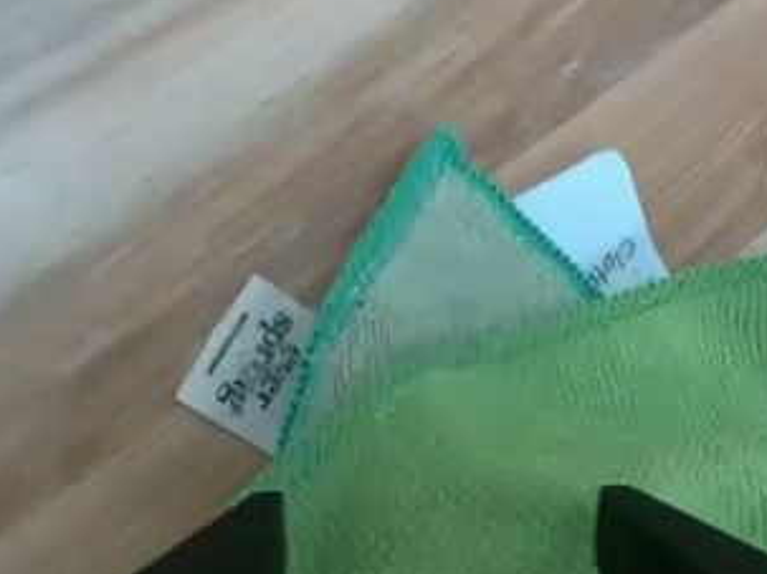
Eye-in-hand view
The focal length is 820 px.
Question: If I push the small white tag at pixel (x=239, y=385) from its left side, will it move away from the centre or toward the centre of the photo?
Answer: Toward the centre

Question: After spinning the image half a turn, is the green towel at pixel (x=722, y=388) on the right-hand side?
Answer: No

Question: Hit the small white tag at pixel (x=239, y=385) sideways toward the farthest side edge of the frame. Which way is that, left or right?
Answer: Right

